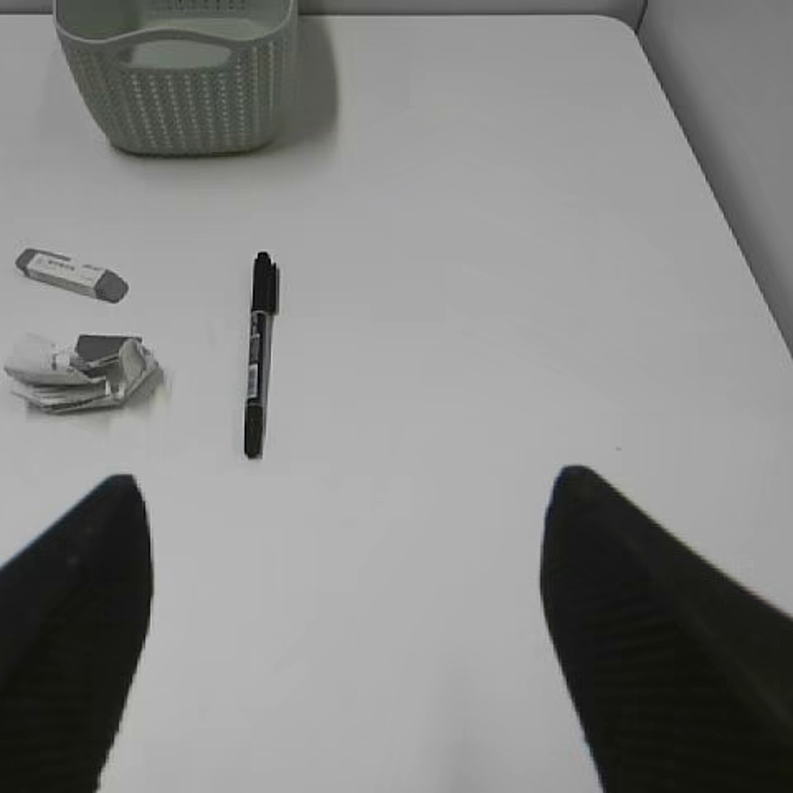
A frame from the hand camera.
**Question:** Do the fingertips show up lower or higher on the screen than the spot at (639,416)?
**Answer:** lower

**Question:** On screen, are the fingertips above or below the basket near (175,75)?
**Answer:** below

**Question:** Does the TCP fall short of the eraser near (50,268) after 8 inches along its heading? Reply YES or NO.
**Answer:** YES

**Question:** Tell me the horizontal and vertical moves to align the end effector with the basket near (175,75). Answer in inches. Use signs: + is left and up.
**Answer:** 3.8, 1.2

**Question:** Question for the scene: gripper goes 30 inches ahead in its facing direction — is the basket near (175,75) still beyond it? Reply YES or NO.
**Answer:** NO

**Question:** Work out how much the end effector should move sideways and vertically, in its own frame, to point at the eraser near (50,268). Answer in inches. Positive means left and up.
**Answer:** 6.5, -2.7

